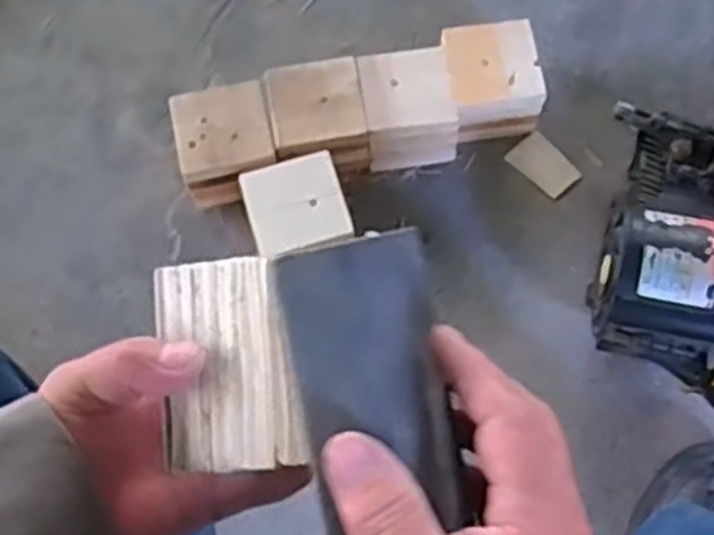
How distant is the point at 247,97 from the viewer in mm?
879

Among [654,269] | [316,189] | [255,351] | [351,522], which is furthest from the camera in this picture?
[316,189]

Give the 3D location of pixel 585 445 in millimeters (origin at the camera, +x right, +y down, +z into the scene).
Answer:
(207, 161, 795)

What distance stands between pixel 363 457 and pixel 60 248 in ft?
2.26

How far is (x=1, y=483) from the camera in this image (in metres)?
0.36

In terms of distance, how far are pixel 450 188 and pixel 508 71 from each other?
133 mm

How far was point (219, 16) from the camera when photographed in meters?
1.02

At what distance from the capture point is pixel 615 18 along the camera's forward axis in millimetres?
987

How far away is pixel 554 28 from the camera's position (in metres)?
0.98

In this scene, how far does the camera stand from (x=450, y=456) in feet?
1.18

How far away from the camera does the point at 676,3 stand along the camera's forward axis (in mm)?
1000

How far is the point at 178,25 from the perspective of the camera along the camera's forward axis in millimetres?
1014

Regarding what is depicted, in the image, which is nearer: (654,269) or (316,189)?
(654,269)

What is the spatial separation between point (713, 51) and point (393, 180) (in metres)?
0.39

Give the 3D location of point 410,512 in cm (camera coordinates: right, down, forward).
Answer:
(1.9, 8.4, 30.5)

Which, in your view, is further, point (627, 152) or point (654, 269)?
point (627, 152)

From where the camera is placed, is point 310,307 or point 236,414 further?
point 236,414

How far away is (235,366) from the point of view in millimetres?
378

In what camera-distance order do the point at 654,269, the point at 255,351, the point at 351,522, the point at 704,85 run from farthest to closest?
the point at 704,85 → the point at 654,269 → the point at 255,351 → the point at 351,522

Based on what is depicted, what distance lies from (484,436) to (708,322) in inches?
19.31

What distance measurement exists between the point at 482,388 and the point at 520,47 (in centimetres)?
63.1

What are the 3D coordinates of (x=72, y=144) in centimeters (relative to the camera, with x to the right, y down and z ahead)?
(-30.8, -13.4, 96.9)

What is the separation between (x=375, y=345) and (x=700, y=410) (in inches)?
23.34
